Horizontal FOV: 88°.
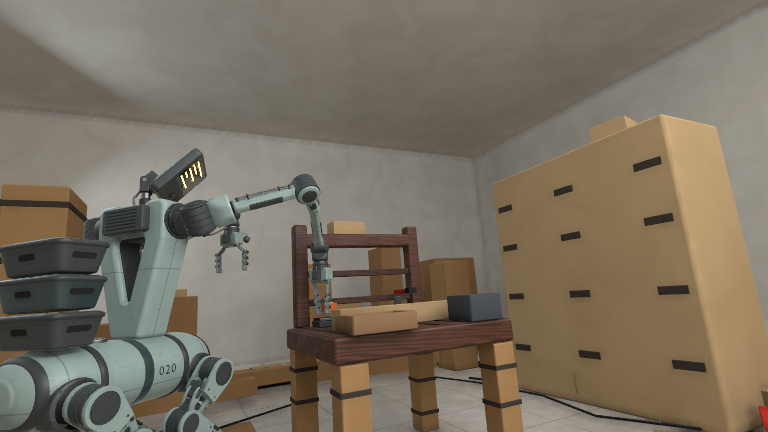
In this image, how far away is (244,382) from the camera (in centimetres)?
251.8

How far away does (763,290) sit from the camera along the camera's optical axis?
303.0cm

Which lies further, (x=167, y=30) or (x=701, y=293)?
(x=167, y=30)

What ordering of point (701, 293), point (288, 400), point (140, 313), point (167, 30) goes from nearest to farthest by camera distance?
point (140, 313) → point (701, 293) → point (288, 400) → point (167, 30)

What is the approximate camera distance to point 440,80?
12.646 feet

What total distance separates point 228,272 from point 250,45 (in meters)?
2.37

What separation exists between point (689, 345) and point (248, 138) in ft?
14.60

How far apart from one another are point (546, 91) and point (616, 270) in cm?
287.7

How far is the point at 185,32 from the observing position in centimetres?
293.9

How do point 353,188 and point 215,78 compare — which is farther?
point 353,188

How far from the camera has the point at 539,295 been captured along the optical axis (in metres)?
2.30

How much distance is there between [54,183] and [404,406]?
152.79 inches

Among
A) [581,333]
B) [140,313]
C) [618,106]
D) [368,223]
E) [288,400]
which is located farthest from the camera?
[368,223]

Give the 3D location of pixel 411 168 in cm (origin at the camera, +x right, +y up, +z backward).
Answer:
(38.8, 67.1, -565.5)

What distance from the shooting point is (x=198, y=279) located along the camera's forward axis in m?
4.19

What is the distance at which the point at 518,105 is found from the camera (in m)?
4.50

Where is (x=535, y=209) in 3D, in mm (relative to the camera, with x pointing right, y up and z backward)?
(886, 38, -2342)

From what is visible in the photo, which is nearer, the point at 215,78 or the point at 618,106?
the point at 215,78

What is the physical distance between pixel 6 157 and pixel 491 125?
16.544 feet

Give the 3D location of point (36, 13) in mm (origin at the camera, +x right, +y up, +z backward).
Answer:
(-2306, 1344, -2657)

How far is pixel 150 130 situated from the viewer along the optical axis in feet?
14.06

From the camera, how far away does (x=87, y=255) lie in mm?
1020

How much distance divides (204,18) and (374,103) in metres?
1.84
